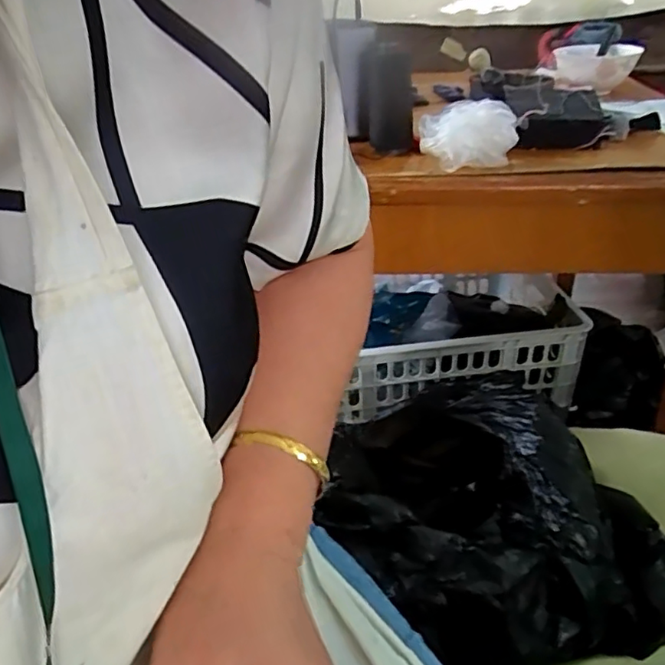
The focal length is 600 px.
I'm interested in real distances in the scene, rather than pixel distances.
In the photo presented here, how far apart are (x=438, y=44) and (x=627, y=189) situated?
0.693 metres

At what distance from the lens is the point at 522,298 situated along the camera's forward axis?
1113 mm

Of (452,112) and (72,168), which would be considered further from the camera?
(452,112)

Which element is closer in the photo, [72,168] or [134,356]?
[72,168]

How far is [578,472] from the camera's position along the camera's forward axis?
0.635 metres

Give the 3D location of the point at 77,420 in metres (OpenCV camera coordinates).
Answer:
(-0.074, 0.025, 0.174)

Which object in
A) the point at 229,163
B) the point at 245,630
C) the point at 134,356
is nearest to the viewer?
the point at 134,356

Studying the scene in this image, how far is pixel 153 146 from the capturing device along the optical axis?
0.191m

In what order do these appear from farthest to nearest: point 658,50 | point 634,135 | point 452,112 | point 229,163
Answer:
point 658,50, point 634,135, point 452,112, point 229,163

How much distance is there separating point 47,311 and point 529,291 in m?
1.042

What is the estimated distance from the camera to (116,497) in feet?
0.632

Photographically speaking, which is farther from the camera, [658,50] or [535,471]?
[658,50]

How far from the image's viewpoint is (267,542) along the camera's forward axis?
0.266 m

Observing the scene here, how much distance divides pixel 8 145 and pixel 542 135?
0.638 m

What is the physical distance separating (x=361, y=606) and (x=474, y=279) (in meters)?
0.945

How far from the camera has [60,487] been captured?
17.8 cm

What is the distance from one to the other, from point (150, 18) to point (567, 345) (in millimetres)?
886

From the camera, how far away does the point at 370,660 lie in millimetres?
324

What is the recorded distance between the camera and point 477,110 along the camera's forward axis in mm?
618

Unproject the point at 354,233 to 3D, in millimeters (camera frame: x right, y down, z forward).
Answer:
(13, -58, 349)

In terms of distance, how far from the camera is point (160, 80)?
0.612 ft

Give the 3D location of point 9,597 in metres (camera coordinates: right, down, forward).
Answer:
(-0.099, 0.081, 0.183)

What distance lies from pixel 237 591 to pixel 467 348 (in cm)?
72.7
